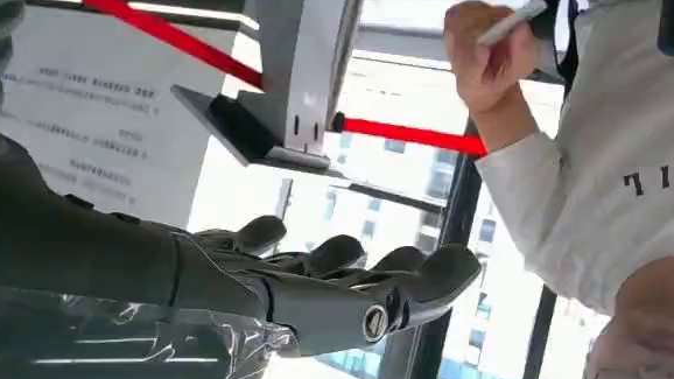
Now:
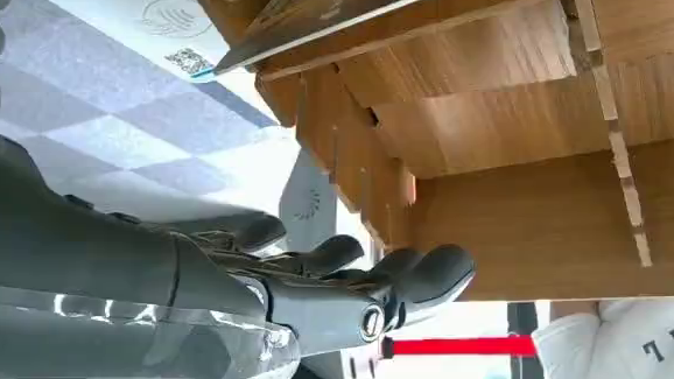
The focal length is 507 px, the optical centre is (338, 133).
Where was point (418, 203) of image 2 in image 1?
out of view
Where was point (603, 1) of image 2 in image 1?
out of view
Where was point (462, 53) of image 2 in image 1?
out of view
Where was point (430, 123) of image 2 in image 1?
out of view
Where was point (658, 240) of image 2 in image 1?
out of view
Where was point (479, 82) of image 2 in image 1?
out of view
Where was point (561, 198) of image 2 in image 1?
out of view
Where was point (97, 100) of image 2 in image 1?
out of view
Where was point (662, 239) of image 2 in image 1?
out of view
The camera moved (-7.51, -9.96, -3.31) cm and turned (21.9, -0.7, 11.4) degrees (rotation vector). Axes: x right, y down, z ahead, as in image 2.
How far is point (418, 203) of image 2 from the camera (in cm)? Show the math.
In image 1: out of view, so can't triangulate
Depth by eye ≈ 25.9 cm
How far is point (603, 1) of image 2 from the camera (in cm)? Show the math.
In image 1: out of view, so can't triangulate
Depth by eye ≈ 15.7 cm
